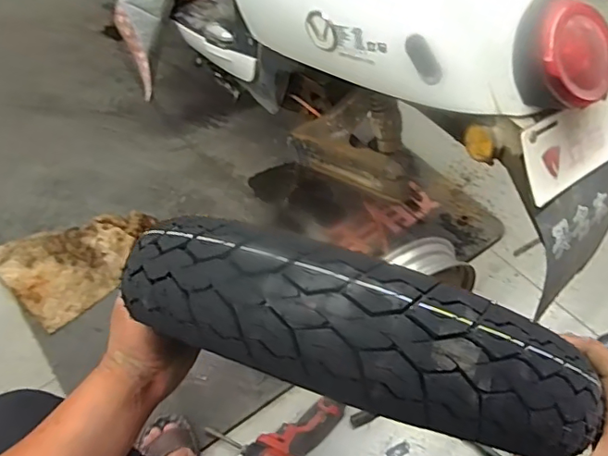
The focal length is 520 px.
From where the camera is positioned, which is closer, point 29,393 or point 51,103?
point 29,393

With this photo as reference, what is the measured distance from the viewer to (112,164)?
1477 mm

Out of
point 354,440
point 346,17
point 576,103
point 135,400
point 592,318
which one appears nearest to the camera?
point 135,400

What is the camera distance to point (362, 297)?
26.2cm

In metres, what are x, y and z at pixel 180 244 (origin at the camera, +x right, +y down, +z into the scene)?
(-0.072, 0.011, 0.320)

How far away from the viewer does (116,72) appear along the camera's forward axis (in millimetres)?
1777

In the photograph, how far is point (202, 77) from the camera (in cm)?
166.5

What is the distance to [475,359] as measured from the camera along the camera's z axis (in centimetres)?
25.5

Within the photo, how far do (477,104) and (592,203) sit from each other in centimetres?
26.2

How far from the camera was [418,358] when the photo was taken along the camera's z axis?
0.25 meters

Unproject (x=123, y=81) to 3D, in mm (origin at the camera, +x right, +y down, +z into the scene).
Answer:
(-561, -454, 1762)

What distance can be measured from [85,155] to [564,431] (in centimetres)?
146.2

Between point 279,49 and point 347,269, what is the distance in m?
0.82

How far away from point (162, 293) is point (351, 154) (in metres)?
0.73

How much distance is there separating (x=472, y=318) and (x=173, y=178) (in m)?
1.26

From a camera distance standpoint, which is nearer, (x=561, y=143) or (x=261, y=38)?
(x=561, y=143)

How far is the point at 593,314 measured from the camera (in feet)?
3.63

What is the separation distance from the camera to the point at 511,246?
1245 mm

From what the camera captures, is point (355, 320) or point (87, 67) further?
point (87, 67)

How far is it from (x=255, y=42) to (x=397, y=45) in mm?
402

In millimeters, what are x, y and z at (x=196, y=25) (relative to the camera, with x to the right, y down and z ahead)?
(-235, -451, 1249)

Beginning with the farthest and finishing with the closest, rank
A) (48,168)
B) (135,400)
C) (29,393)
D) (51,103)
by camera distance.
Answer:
(51,103) > (48,168) > (29,393) > (135,400)

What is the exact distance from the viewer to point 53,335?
1121mm
